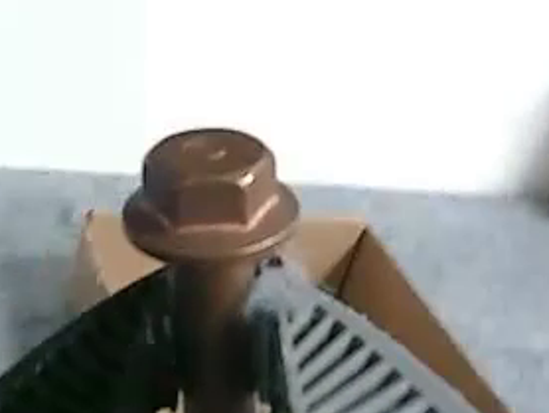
Operator: From this vantage point, how far off is pixel (x=451, y=172)? Tell me briefly.
Robot: 0.638 m from the camera.
Operator: Quick sanity check: pixel (x=368, y=412) more than 0.2 m out from the camera? Reply YES or NO.
Robot: NO
Operator: Give me the depth of the copper bolt @ (x=208, y=198). Tell me briefly.
Robot: 0.104 m.
